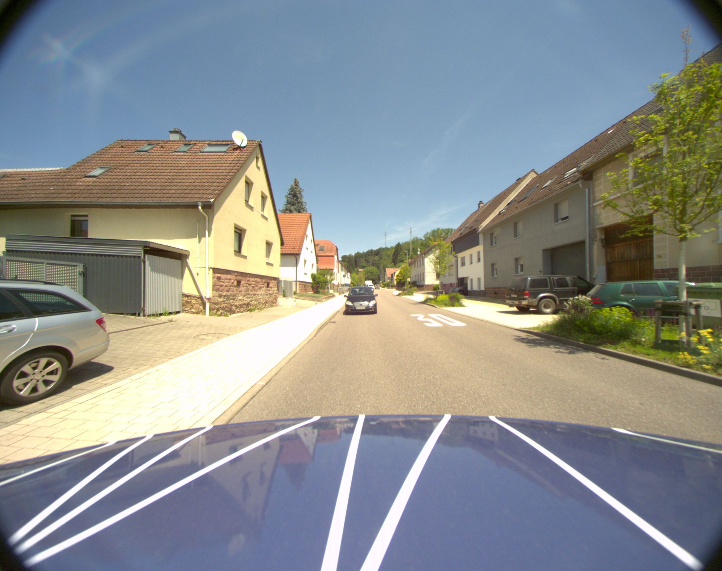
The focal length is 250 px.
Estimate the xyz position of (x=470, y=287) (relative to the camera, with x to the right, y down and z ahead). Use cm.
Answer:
(1218, -5, 2848)

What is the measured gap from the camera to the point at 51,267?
7.36m

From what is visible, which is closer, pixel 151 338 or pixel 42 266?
pixel 151 338

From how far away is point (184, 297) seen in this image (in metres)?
10.2

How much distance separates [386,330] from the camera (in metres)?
9.54

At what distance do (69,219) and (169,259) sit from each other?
466cm

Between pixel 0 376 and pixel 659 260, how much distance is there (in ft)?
57.9

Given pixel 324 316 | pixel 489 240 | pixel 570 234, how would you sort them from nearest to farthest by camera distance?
pixel 324 316
pixel 570 234
pixel 489 240

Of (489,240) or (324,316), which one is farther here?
(489,240)

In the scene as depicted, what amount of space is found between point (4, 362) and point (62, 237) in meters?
11.6

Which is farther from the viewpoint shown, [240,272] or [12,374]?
[240,272]

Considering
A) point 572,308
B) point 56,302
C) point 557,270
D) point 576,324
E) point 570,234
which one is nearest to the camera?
point 56,302

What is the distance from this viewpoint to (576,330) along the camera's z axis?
6.48m

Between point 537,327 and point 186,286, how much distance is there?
13499 millimetres

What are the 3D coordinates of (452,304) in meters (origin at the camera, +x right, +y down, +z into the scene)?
(6.22, 1.11, 17.43)

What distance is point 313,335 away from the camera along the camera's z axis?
861cm

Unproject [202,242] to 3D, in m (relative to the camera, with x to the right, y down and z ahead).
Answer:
(-6.38, -1.84, 10.13)

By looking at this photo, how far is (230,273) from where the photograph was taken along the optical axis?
11495 millimetres

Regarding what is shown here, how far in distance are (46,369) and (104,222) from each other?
1031cm

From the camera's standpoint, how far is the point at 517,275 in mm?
19740

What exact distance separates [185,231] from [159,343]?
579 cm

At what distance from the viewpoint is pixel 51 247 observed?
8269 mm

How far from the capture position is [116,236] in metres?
10.2
